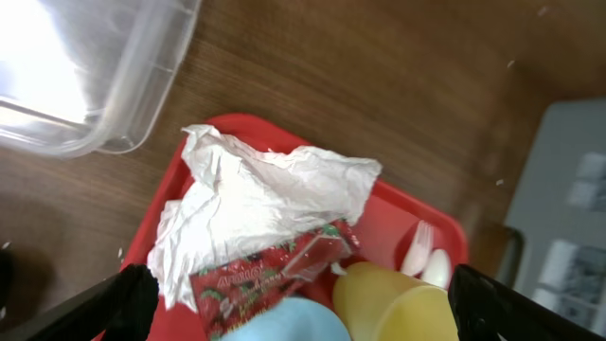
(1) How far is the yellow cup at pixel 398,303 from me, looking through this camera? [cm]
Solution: Maybe 20.4 cm.
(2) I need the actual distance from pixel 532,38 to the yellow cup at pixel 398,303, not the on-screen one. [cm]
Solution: approx 35.0 cm
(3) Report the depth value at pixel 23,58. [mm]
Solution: About 194 mm.
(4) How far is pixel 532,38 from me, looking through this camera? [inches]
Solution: The camera is 13.9 in from pixel 532,38.
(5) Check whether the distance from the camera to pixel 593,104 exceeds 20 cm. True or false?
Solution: true
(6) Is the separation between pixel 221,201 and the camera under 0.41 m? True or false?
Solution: true
